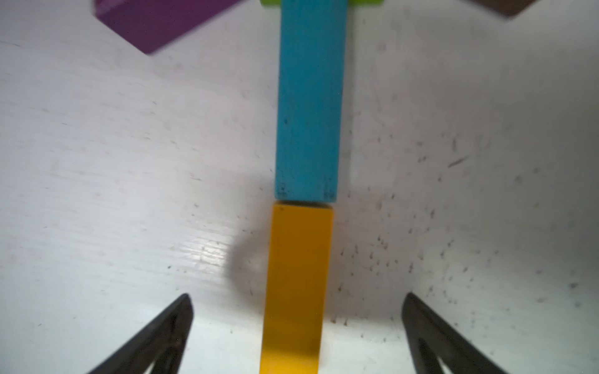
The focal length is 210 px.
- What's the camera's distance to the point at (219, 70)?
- 11.0 cm.
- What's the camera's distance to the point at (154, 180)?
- 11.4 cm.
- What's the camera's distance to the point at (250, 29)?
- 10.9 cm.
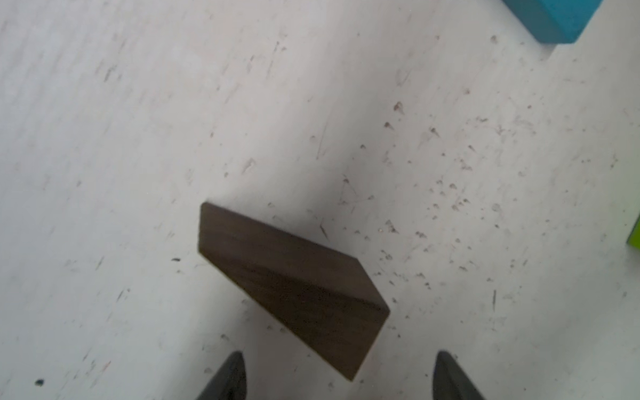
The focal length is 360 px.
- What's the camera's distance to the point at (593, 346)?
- 20.7 cm.
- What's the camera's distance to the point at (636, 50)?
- 14.1 cm.
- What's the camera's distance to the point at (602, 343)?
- 20.9 cm.
